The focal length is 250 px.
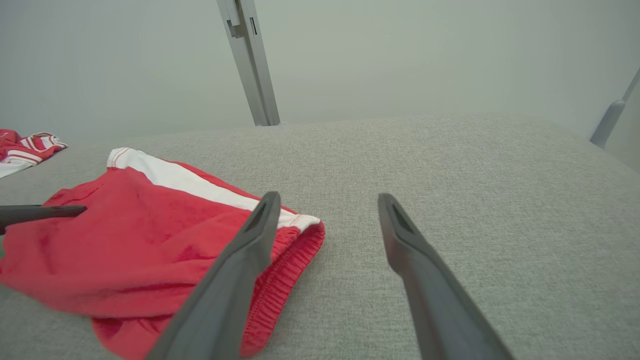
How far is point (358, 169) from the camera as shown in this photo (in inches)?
10.56

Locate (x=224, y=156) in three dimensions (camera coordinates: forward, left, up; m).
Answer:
(0.322, 0.125, 0.031)

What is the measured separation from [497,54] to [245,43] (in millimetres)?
611

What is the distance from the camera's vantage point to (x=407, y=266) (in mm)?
76

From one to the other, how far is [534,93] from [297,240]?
30.88 inches

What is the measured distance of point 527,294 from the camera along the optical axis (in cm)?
15.3

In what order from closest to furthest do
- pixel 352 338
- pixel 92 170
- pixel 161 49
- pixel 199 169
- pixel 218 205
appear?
pixel 352 338
pixel 218 205
pixel 199 169
pixel 92 170
pixel 161 49

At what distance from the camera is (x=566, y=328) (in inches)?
5.37

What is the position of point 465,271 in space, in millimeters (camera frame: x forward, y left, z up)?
(169, -101, -64)

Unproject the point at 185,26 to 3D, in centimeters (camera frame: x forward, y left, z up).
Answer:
(56.9, 31.9, 36.5)

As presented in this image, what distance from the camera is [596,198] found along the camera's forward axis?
0.212 meters

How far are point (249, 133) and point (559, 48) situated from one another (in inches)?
29.46

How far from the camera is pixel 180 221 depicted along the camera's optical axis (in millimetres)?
197

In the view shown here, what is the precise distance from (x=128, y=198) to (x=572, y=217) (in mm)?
405

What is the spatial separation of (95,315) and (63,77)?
0.847m

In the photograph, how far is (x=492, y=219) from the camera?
0.663 feet

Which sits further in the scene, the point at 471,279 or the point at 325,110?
the point at 325,110

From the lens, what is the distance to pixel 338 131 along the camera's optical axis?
36.1cm

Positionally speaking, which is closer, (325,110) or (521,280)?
(521,280)

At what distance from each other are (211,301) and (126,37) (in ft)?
2.598

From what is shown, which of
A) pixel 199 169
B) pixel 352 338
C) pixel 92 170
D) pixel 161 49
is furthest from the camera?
pixel 161 49

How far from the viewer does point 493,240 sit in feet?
0.611

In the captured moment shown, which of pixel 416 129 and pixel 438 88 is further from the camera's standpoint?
pixel 438 88
